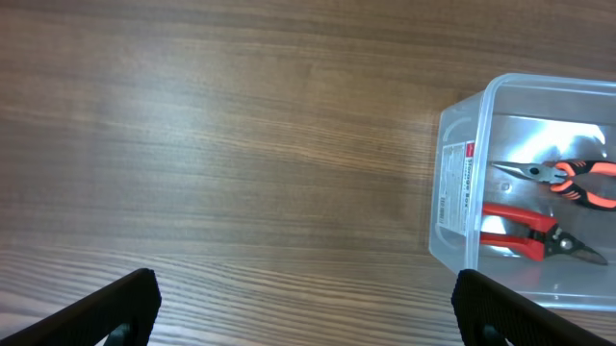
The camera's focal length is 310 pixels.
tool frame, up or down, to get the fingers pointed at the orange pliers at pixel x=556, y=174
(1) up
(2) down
(2)
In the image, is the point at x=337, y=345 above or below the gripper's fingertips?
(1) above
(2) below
(2)
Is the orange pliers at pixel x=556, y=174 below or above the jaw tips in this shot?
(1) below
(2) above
(2)
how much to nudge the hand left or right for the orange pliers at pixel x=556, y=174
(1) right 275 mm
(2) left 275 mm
(1)
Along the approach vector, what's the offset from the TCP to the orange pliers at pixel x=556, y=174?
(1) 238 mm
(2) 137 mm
(1)
